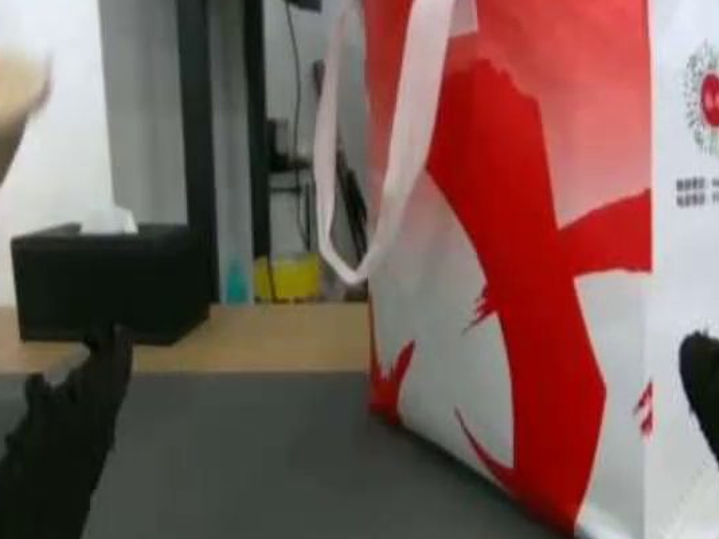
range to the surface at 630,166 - 332 mm
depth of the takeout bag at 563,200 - 346 mm
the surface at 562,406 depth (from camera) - 359 mm
